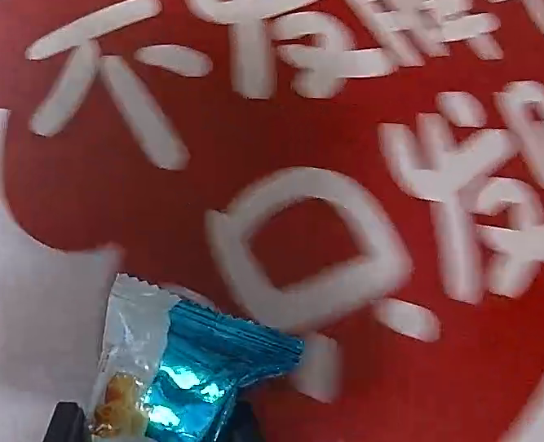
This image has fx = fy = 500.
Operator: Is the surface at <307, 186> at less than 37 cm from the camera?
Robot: yes
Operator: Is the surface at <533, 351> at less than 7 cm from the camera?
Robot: no
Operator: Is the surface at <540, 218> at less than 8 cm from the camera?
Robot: no
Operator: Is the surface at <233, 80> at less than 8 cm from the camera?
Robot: no
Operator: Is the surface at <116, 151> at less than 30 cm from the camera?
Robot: yes
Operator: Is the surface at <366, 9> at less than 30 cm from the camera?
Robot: yes
